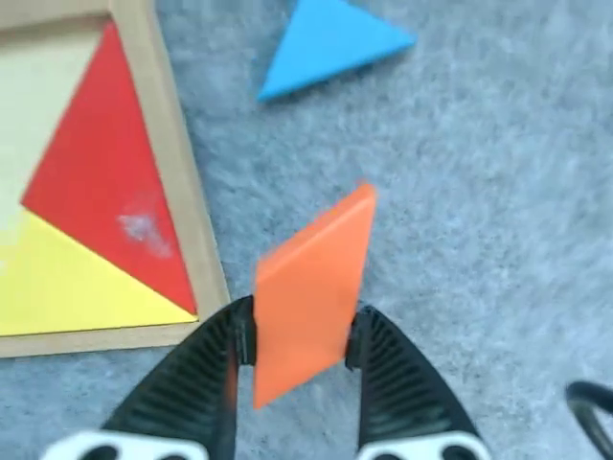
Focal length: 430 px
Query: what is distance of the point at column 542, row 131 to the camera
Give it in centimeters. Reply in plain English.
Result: From the lens, the point at column 542, row 131 is about 13.3 cm away.
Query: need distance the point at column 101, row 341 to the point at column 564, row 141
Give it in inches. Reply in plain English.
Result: The distance of the point at column 101, row 341 from the point at column 564, row 141 is about 6.8 in.
